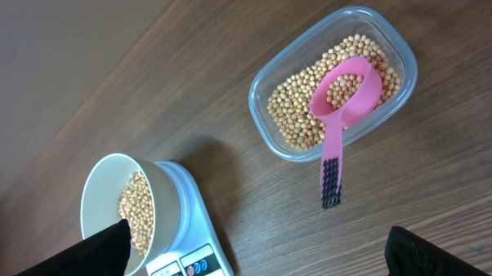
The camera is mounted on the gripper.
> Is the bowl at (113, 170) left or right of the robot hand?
Left
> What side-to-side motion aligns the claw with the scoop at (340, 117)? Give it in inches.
3in to the right
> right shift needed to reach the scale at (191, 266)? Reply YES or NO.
NO
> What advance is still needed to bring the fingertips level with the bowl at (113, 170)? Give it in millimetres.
~275mm
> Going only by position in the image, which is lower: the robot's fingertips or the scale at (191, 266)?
The scale at (191, 266)
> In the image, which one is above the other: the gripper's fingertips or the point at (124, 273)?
The gripper's fingertips
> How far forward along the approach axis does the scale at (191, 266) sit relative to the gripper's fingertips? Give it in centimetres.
~21cm
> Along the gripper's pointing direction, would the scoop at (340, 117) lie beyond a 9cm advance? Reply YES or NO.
YES
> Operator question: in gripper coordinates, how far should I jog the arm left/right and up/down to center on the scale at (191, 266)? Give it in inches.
4in to the left, 10in down
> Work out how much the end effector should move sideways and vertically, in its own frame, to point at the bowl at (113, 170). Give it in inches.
9in to the left, 5in down
